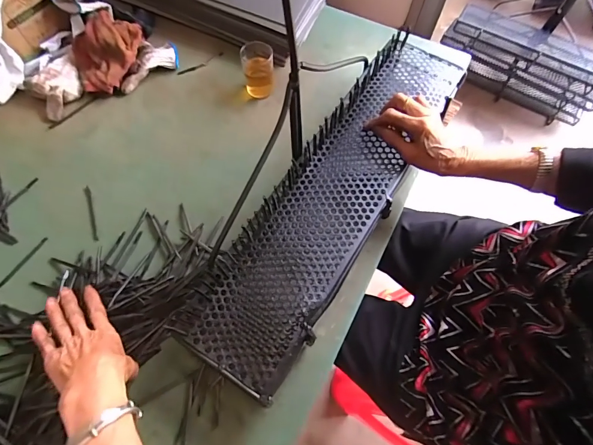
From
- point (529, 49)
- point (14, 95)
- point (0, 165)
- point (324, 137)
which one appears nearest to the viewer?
point (324, 137)

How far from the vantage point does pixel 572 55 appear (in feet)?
4.163

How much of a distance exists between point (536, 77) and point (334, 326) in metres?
1.377

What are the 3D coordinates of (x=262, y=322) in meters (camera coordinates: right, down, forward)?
(-0.042, 0.124, 0.428)

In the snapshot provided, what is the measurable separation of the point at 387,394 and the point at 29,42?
90.0cm

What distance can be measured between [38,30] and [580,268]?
36.08 inches

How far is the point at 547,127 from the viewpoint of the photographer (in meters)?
1.360

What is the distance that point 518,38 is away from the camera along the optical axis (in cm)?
130.7

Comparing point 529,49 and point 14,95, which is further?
point 529,49

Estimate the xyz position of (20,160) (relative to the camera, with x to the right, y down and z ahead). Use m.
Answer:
(-0.487, -0.110, 0.609)

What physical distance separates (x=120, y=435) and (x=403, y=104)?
0.501 m

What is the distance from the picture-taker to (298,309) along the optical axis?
43.1cm

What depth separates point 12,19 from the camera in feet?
2.073

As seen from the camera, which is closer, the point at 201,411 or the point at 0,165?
the point at 201,411

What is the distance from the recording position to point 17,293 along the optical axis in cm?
51.4

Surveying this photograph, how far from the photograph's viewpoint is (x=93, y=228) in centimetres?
55.5

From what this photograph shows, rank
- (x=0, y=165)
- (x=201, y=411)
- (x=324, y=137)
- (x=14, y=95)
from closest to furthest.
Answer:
(x=201, y=411) → (x=324, y=137) → (x=0, y=165) → (x=14, y=95)

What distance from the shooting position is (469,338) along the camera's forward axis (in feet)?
1.464

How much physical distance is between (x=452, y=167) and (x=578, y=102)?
1202 mm

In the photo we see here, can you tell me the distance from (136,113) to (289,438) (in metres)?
0.606

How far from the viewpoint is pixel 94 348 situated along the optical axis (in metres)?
0.375

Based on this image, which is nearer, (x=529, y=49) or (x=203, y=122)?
(x=203, y=122)

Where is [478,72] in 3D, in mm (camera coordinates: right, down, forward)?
(735, -606, 1394)
